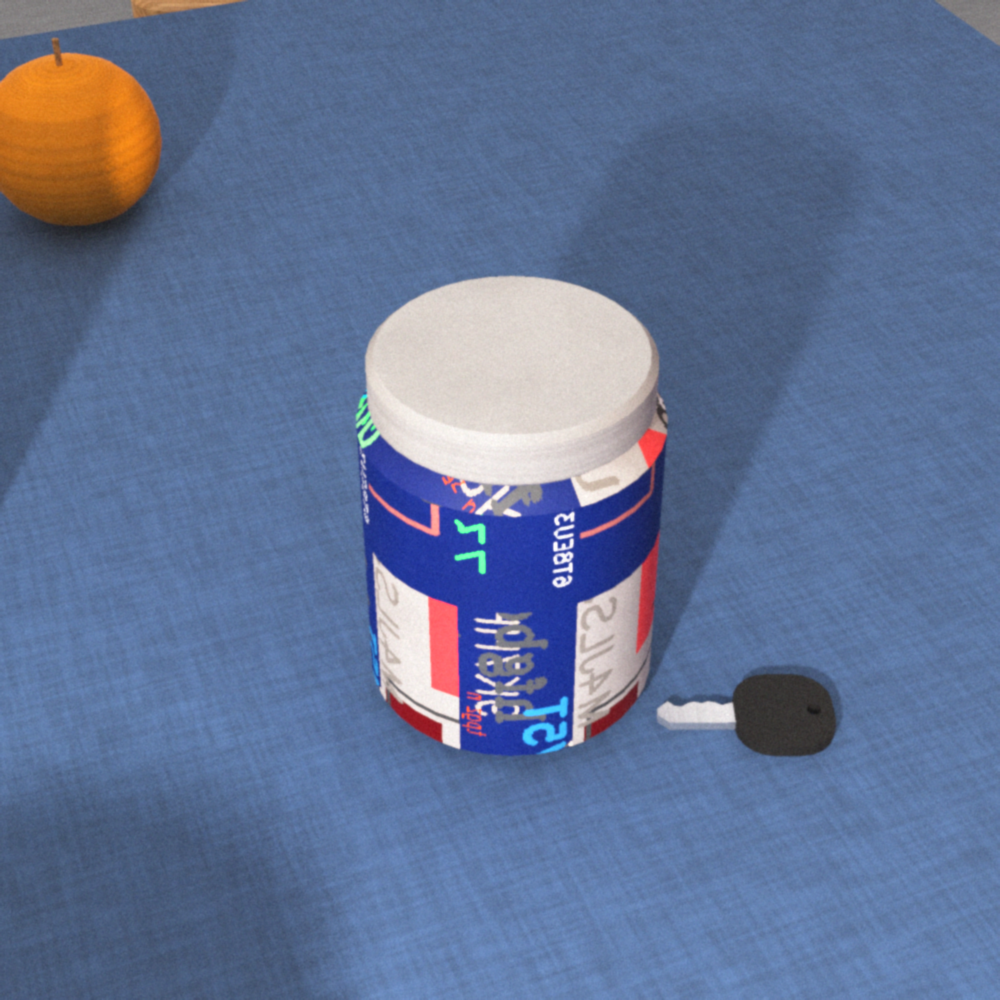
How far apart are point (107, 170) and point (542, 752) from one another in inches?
12.17

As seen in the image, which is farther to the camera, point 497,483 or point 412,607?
point 412,607

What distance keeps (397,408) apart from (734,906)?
0.148 m

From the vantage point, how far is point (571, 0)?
846 millimetres

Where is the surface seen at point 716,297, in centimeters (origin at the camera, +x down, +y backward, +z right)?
(-7.4, -64.2, 8.0)

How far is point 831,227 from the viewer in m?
0.681

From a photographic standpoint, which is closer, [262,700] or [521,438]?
[521,438]

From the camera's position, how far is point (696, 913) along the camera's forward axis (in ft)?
1.405

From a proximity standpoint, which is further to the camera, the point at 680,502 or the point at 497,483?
the point at 680,502

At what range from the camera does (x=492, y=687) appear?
44.4cm

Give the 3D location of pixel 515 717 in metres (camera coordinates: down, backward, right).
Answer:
(0.056, -0.451, 0.004)

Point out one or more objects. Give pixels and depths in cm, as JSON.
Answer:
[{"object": "key", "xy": [765, 715], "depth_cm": 47.4}]

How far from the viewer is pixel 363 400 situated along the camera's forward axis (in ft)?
1.449

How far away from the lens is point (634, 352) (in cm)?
42.5

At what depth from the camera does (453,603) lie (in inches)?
16.90

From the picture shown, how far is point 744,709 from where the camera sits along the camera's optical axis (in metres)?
0.476

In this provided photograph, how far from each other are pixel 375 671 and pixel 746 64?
0.423 meters
